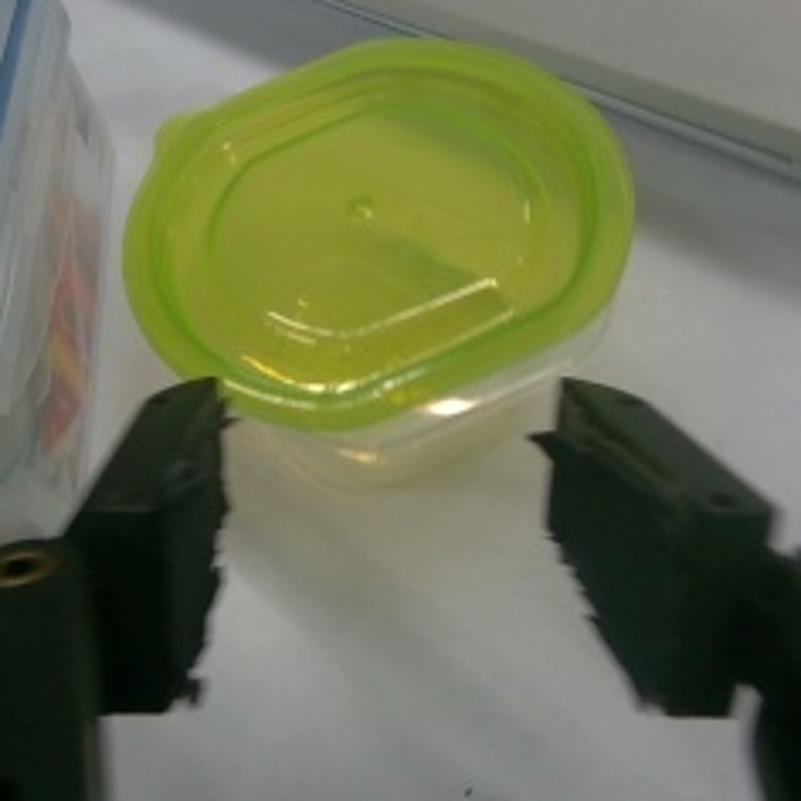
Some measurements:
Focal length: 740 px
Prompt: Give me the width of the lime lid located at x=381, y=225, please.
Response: 10.4 centimetres

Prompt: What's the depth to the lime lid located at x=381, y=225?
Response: 16.1 centimetres

